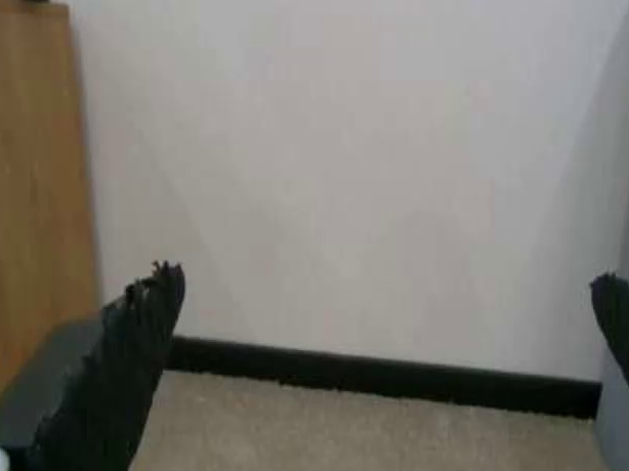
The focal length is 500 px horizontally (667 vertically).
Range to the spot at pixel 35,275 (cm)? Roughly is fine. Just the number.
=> 72
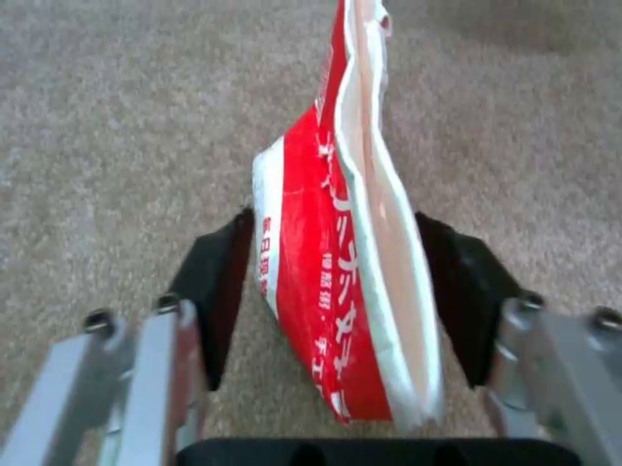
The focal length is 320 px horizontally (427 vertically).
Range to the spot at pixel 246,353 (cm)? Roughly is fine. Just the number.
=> 15
